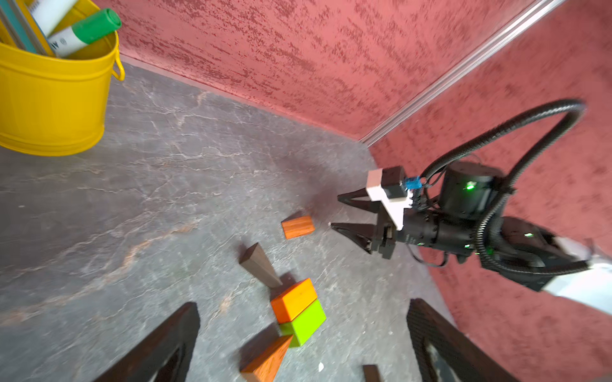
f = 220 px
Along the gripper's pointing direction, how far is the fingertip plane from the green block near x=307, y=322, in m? The green block near x=307, y=322 is 0.122 m ahead.
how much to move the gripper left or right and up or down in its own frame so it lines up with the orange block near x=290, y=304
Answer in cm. Move 1.8 cm to the left and 17.1 cm down.
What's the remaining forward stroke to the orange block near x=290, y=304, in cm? Estimated 12.9 cm.
